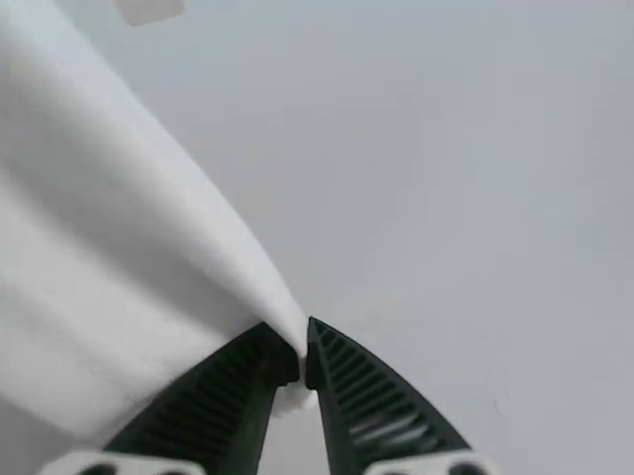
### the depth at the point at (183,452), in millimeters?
Looks like 81 mm.

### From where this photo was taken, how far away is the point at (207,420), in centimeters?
About 8.9 cm.

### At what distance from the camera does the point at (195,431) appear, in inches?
I'd say 3.4 in.

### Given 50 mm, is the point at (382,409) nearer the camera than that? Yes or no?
no

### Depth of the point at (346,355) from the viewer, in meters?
Somewhere near 0.109 m.

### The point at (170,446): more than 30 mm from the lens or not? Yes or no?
yes

